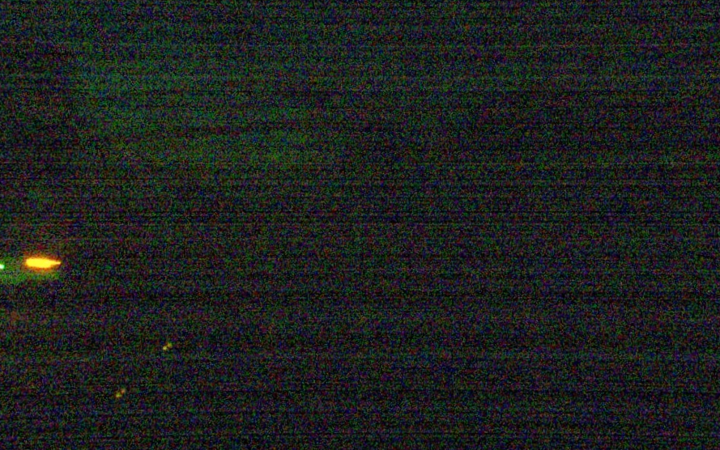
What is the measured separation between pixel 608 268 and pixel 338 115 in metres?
6.48

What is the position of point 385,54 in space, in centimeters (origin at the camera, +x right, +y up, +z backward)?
(51, 320, -1540)

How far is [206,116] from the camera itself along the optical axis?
18.1 meters

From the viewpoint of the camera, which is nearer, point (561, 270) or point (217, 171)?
point (561, 270)

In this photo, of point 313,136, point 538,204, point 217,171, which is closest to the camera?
point 313,136

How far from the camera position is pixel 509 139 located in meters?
35.3

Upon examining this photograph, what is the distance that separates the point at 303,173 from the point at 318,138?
754mm

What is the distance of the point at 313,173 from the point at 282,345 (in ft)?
25.7

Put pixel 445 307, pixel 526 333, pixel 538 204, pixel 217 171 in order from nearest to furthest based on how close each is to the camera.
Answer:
pixel 526 333
pixel 445 307
pixel 217 171
pixel 538 204

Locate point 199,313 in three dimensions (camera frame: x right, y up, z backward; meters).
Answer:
(-2.24, -1.20, -11.47)

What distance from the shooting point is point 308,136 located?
16349mm

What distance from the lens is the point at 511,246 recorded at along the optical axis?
1269 centimetres

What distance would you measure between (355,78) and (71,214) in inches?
258

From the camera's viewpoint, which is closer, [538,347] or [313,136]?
[538,347]

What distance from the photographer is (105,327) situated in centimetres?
1030

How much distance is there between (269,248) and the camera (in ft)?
51.1

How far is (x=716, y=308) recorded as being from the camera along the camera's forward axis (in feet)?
35.6

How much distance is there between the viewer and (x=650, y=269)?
37.5 ft

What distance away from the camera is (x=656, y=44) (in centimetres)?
1232

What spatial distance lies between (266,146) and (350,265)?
10.4 feet

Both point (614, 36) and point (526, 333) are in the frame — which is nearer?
point (526, 333)

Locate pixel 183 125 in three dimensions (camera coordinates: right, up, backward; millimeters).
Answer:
(-4001, 2202, -18482)

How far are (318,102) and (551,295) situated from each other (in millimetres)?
6411
